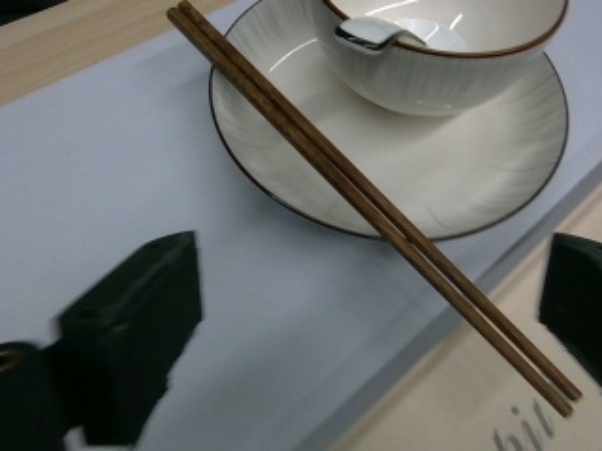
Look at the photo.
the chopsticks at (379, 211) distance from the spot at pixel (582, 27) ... 23.6 cm.
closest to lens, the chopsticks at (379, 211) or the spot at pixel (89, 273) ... The chopsticks at (379, 211).
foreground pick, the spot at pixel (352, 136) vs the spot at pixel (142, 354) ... The spot at pixel (142, 354).
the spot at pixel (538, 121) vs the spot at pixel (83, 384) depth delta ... 13.8 cm.
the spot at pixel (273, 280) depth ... 19.2 cm.
